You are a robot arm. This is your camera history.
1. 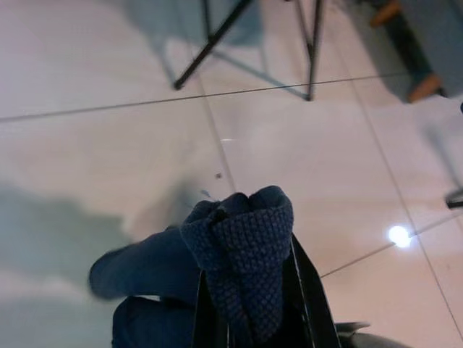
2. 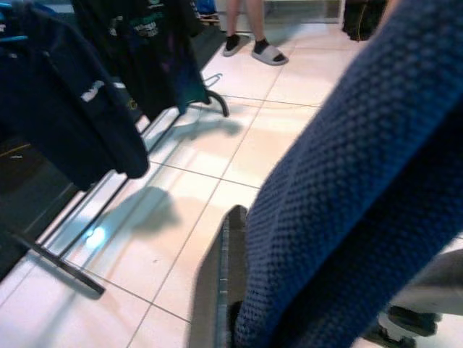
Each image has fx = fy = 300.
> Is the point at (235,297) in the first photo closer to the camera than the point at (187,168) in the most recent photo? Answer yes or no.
yes
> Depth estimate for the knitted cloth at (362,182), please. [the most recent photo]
0.063 m
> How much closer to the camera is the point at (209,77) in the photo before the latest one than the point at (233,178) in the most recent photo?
0.401 m
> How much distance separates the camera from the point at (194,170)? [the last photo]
1.254 m
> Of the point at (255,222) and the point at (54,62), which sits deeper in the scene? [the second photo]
the point at (54,62)
